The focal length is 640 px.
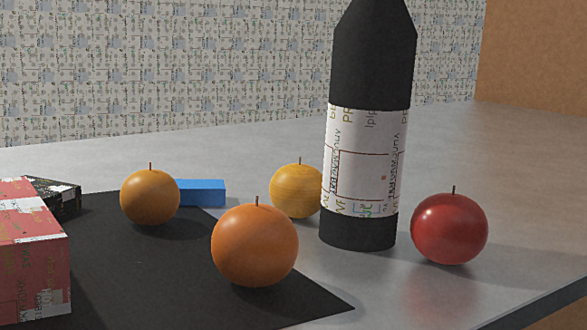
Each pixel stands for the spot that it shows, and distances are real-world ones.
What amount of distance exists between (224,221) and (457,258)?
0.806ft

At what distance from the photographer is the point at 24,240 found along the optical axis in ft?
1.605

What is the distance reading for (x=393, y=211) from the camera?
70.7 cm

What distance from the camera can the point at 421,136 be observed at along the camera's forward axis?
1.369 metres

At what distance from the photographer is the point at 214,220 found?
766 millimetres

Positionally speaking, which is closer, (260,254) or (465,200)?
(260,254)

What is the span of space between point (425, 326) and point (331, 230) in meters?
0.190

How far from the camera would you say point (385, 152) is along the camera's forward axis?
0.678 meters

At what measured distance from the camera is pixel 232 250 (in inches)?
22.01

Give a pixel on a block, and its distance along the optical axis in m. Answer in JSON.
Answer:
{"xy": [201, 192], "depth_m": 0.813}

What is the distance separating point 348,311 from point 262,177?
0.438 metres

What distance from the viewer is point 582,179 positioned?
3.569 ft

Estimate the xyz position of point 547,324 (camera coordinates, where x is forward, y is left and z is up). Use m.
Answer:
(1.913, -0.739, -0.464)

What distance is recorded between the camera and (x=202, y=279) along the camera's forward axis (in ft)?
1.976

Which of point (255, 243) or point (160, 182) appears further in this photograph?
point (160, 182)

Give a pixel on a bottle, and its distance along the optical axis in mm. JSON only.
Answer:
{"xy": [368, 114], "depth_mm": 666}

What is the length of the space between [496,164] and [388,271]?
22.60 inches

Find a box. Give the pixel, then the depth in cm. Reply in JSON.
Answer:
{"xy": [7, 252], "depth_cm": 48.1}

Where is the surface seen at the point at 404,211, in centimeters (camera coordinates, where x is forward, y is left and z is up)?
(85.3, -14.6, -6.1)

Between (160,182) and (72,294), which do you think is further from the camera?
(160,182)
